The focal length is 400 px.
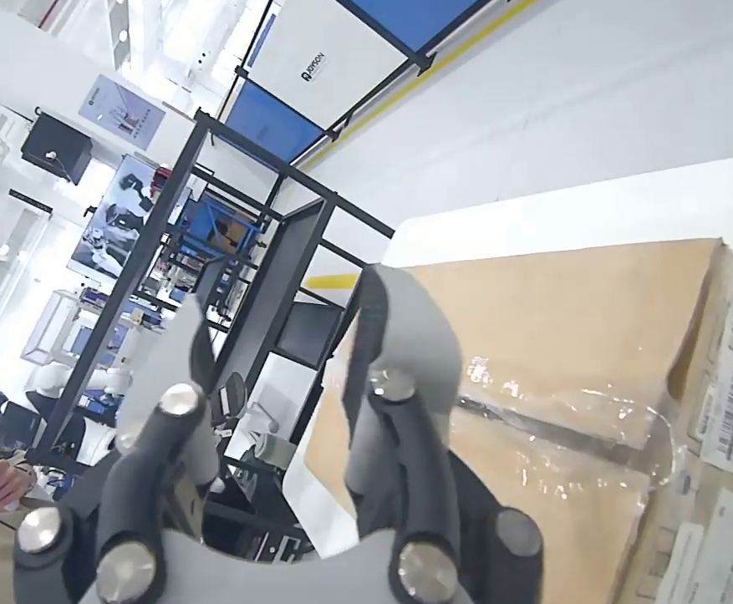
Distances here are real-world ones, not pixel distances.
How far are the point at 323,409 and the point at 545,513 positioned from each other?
258 millimetres

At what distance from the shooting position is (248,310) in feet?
3.818

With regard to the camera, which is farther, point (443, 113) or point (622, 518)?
point (443, 113)

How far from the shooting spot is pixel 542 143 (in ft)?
5.431

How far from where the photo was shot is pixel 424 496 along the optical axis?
0.068 metres

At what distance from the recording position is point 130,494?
0.195 feet

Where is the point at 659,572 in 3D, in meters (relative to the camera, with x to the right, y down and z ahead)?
(0.128, 0.119, 0.194)

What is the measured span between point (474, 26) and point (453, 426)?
3122mm

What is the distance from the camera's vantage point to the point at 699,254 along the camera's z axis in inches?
8.73

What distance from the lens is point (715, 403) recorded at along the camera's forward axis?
211mm

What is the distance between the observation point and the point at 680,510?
20.0cm

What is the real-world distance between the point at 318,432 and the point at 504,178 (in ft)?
5.166

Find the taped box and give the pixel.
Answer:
(567,405)

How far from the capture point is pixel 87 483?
68mm

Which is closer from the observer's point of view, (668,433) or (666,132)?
(668,433)

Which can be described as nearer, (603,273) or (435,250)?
(603,273)

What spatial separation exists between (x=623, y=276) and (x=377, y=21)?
10.832 ft

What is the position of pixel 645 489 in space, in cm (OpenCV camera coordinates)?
(11.8, 8.0, 19.0)
